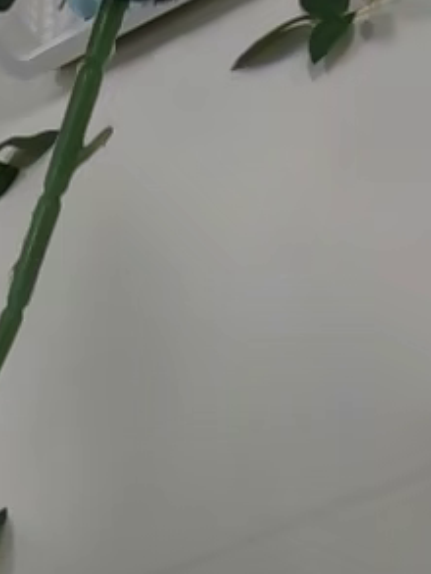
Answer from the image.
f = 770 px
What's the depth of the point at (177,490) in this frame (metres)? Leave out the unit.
0.429
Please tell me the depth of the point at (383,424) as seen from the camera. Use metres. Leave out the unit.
0.402
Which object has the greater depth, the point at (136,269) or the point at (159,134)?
point at (159,134)
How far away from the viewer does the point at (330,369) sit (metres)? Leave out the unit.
0.438
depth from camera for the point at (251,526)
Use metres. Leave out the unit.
0.396
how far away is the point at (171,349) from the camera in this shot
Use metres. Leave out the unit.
0.499
